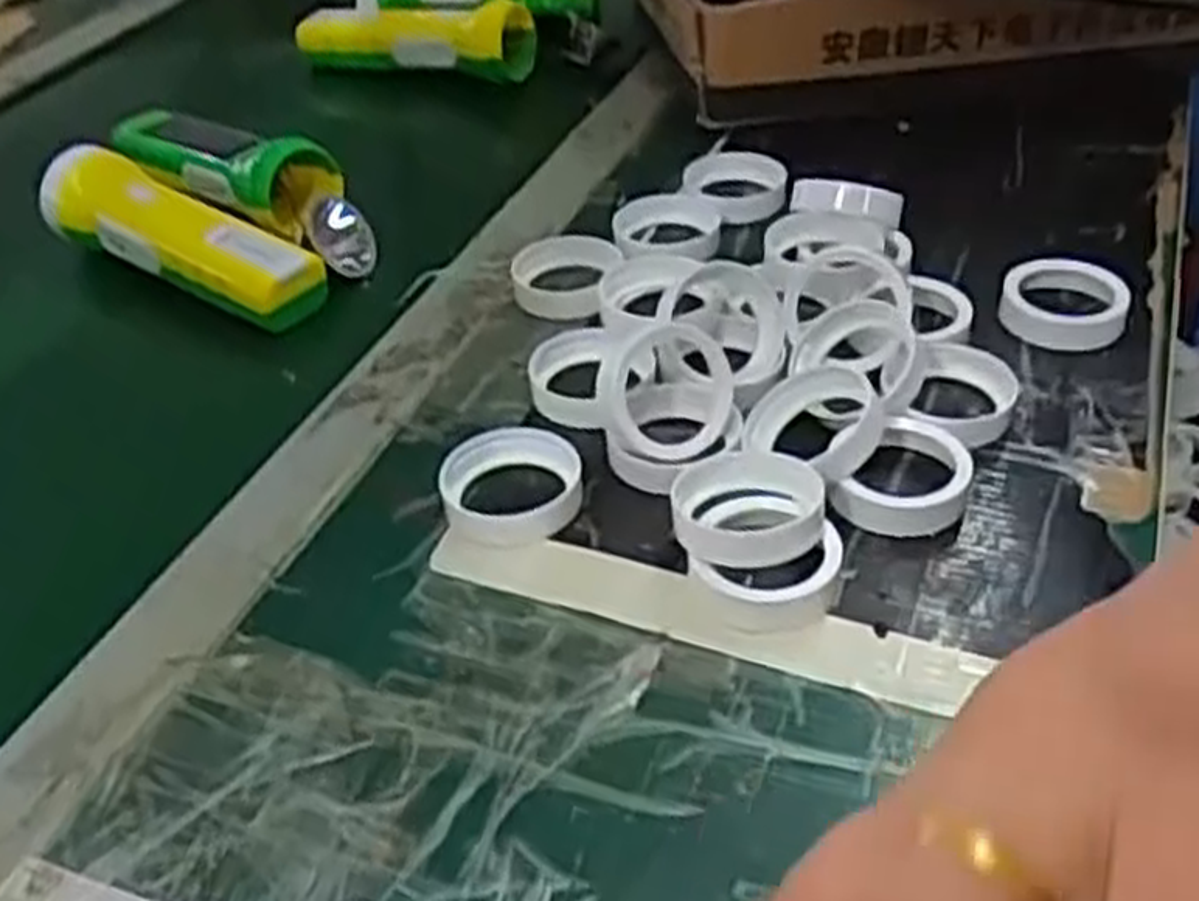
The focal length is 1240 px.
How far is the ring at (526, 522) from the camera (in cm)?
48.0
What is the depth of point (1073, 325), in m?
0.55
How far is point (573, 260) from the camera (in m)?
0.59
